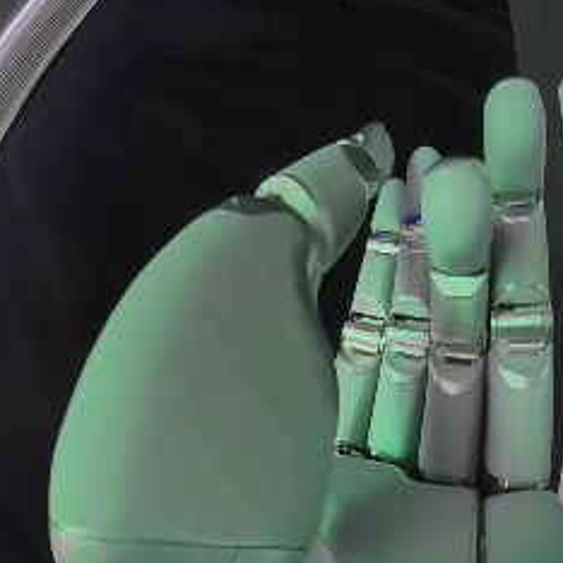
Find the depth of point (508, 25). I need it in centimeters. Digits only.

64.6

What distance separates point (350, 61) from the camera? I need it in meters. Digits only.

0.688

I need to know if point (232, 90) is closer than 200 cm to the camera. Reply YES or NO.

YES

